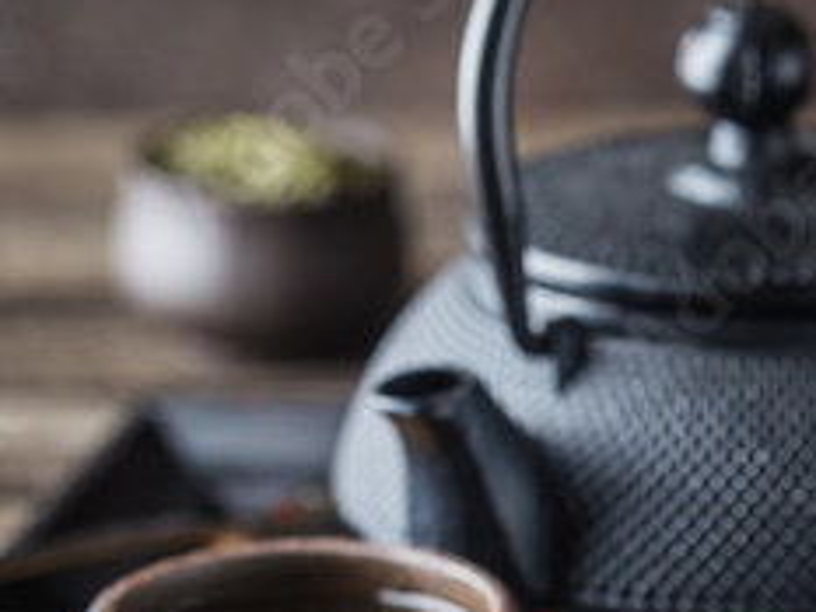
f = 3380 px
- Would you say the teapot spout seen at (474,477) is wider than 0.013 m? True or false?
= true
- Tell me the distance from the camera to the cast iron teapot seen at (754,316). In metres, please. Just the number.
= 0.634
